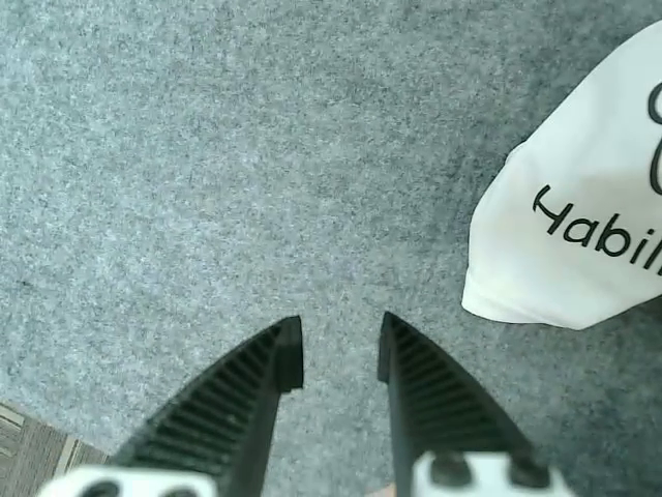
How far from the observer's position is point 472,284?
0.795ft

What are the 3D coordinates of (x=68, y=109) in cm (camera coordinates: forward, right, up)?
(28.1, -15.6, 8.4)

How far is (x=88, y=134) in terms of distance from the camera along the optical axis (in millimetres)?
280

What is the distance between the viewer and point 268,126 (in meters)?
0.26

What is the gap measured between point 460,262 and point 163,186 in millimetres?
174

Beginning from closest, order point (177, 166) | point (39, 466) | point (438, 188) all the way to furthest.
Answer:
point (438, 188)
point (177, 166)
point (39, 466)

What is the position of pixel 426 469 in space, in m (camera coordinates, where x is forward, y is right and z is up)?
(0.074, 0.015, -0.035)

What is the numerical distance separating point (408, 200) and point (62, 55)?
0.22m

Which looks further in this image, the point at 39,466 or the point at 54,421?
the point at 39,466

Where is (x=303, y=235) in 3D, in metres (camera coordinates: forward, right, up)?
(0.262, -0.014, 0.008)

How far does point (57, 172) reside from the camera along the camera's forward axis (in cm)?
28.4

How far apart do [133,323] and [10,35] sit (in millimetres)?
192

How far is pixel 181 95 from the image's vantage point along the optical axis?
26.9cm

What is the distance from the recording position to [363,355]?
261 millimetres

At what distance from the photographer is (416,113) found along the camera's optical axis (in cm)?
24.8

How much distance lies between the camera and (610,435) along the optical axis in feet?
0.80

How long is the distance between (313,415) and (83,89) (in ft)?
0.77

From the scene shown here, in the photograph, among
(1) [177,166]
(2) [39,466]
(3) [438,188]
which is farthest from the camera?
(2) [39,466]

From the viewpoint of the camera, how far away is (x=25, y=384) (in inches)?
11.64

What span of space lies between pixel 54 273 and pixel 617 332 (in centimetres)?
32.2

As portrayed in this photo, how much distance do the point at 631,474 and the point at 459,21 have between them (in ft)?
0.82

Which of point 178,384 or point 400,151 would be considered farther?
point 178,384

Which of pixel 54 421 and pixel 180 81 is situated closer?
pixel 180 81
